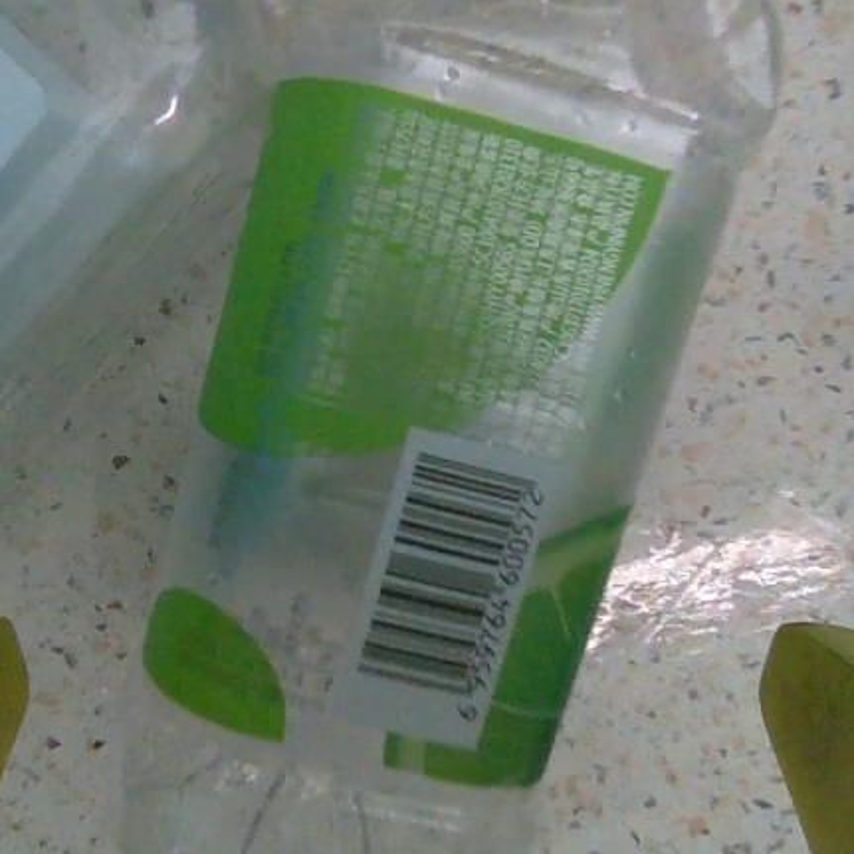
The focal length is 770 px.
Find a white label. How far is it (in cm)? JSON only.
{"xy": [444, 591], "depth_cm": 8.2}
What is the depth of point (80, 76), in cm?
13.0
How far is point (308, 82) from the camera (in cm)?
8.5
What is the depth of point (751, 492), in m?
0.144
